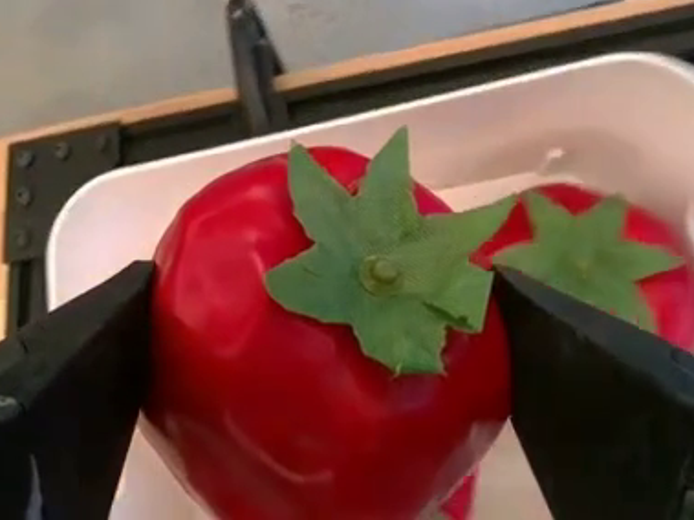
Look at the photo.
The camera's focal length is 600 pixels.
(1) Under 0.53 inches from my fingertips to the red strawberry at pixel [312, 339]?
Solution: no
